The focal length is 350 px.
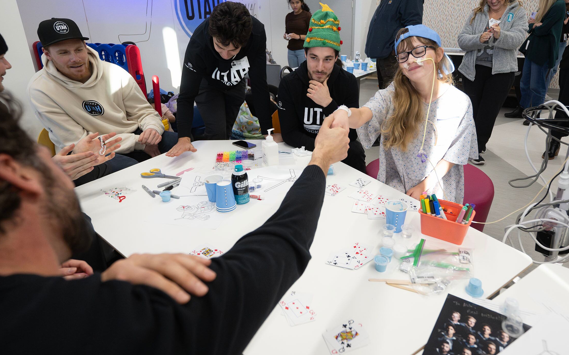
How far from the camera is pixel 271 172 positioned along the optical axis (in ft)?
6.16

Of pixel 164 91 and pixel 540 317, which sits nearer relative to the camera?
pixel 540 317

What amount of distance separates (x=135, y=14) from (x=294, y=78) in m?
2.97

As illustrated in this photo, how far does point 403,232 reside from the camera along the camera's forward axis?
1.31m

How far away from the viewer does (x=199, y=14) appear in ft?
17.1

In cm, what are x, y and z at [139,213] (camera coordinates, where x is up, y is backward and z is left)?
(-16, -151, 64)

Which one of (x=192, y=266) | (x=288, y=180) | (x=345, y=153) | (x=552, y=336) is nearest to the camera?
(x=192, y=266)

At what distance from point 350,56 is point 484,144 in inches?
199

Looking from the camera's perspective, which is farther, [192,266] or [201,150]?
[201,150]

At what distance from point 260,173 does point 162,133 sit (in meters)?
1.16

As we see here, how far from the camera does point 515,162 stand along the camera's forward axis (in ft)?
12.7

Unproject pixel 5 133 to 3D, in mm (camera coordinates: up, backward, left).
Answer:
(62, -479, 400)

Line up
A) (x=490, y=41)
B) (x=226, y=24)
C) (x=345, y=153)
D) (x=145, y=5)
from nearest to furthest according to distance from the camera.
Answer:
(x=345, y=153) → (x=226, y=24) → (x=490, y=41) → (x=145, y=5)

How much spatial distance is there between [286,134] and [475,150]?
109cm

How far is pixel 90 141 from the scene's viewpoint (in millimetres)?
1762

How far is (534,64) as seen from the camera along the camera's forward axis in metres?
4.41

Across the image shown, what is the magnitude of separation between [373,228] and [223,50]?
1656 millimetres

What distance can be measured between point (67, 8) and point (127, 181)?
9.29ft

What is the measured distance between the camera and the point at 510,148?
13.9 ft

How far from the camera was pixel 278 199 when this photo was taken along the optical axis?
1.59 meters

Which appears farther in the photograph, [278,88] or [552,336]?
[278,88]

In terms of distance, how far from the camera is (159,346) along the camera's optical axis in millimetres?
484

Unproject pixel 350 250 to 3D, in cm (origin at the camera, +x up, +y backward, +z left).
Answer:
(-25, -122, -22)
